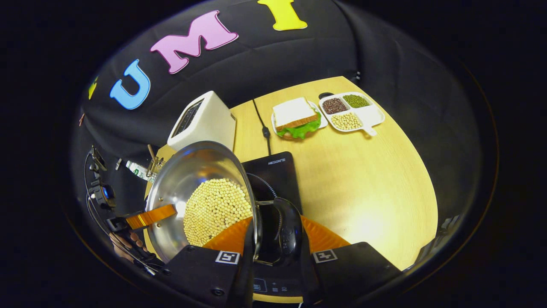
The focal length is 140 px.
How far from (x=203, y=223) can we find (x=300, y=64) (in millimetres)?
752

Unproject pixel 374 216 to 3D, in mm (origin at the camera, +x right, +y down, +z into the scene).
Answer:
(180, 119, 174)

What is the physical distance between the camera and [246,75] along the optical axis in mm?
522

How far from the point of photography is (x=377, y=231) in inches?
6.10

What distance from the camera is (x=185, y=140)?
275 mm

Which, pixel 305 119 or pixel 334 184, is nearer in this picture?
pixel 334 184

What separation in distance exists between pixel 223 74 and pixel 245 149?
445 mm

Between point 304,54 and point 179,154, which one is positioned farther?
point 304,54

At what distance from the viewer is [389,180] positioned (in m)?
0.195

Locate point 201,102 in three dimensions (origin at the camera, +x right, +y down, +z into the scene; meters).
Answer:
(-0.217, -0.188, 0.342)

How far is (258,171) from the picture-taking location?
27.0 cm

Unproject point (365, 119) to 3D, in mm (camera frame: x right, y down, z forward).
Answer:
(222, -105, 269)

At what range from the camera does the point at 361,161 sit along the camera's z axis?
24.1 cm

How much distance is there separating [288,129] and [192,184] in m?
0.245

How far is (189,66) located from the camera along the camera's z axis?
1.305ft

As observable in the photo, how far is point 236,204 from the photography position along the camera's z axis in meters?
0.192

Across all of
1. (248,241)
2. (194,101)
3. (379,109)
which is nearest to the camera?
(248,241)

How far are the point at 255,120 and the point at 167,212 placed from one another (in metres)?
0.395

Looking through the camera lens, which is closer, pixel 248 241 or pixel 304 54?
pixel 248 241

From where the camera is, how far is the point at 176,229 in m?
0.190

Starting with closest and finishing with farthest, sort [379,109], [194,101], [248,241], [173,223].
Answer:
[248,241] → [173,223] → [379,109] → [194,101]

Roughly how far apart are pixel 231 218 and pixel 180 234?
0.475ft

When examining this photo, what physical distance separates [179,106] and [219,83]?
0.859ft
